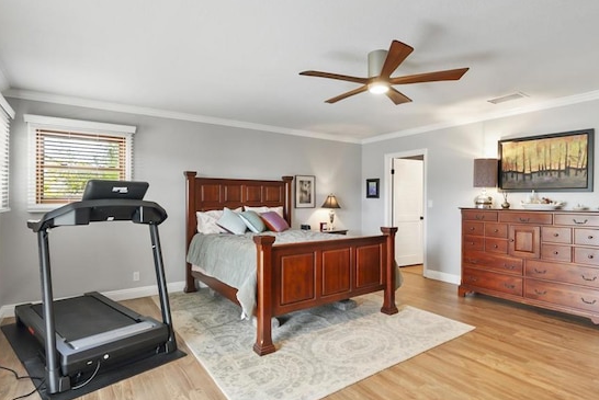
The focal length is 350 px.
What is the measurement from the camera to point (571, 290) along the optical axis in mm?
3494

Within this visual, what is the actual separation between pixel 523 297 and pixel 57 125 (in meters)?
5.66

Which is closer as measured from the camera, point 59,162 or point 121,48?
point 121,48

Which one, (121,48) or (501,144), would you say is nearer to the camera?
(121,48)

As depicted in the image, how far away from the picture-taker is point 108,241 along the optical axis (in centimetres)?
434

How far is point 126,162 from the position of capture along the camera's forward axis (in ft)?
14.7

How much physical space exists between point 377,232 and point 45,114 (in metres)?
5.21

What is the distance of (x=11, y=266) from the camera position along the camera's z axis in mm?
3833

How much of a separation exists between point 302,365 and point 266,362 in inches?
11.5

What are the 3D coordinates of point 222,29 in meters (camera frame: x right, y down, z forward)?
(-0.55, -1.22, 2.51)

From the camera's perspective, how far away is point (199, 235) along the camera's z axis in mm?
4632

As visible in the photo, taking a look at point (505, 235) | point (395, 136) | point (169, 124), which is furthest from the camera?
point (395, 136)

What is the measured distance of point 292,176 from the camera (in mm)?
5761

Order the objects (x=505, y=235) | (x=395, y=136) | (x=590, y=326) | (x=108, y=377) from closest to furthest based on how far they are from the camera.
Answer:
1. (x=108, y=377)
2. (x=590, y=326)
3. (x=505, y=235)
4. (x=395, y=136)

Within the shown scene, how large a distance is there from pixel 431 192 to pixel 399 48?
367cm

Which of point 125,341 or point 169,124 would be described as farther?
point 169,124

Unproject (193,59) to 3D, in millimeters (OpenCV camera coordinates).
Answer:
(-913, -1214, 3054)

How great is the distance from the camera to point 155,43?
2.74 meters

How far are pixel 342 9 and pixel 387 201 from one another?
14.6 ft

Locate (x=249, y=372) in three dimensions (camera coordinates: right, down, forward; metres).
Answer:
(-0.37, 1.28, 2.56)

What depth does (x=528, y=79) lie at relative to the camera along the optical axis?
338 cm

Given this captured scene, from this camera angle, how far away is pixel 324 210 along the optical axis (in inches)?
248

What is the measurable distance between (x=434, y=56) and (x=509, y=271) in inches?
106
